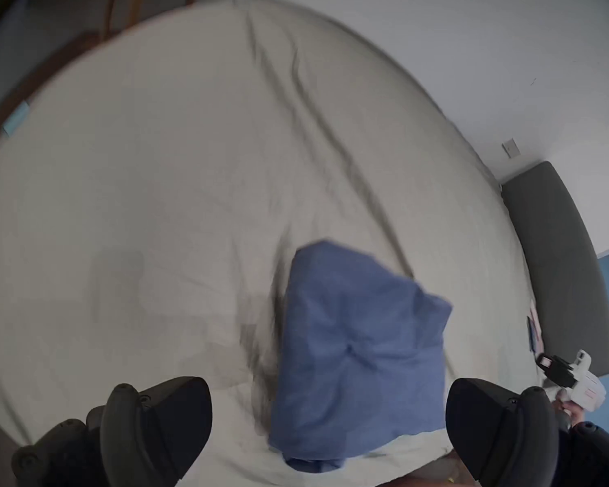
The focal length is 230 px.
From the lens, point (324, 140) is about 13 in away.
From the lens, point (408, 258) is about 13 in away.
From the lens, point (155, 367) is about 5 in away.
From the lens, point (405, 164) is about 17 in away.
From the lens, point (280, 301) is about 8 in away.
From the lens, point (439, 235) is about 16 in away.
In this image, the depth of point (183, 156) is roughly 8 in.
